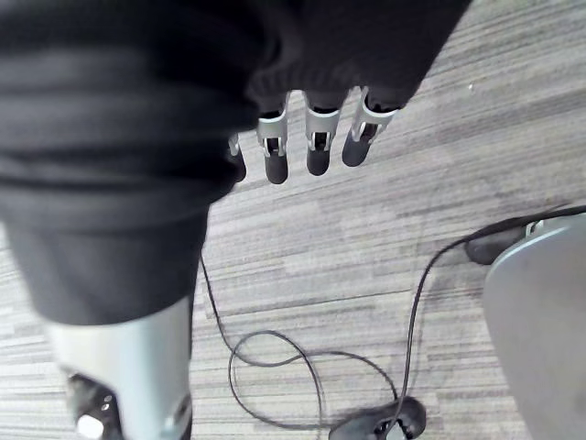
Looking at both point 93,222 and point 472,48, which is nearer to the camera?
point 93,222

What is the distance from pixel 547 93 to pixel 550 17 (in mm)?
154

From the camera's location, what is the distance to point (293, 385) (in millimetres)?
601

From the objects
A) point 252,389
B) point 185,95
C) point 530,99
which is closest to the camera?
point 185,95

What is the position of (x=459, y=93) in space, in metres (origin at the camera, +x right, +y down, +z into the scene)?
(0.341, -0.267, 0.542)

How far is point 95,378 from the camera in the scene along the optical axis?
0.068 meters

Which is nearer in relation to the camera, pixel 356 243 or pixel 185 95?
pixel 185 95

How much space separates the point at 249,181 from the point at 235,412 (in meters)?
0.539

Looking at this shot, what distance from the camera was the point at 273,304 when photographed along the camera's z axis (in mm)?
629

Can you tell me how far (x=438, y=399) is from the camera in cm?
51.7

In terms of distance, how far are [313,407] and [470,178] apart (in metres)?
0.559

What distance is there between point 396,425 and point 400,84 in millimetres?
648

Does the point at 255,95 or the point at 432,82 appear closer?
the point at 255,95

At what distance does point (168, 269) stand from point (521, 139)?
658 mm

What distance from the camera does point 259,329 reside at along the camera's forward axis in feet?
2.084

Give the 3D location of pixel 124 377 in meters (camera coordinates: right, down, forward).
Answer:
(-0.041, 0.037, 0.070)

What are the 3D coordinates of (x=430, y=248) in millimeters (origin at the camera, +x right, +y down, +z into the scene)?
(282, 37, 536)

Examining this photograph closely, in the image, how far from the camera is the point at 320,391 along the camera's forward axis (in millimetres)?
583

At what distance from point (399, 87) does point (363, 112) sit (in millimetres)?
43

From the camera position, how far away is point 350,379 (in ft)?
1.856

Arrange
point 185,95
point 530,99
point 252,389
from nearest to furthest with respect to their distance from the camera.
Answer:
point 185,95, point 530,99, point 252,389

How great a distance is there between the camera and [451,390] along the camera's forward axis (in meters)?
0.511

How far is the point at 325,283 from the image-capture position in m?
0.595
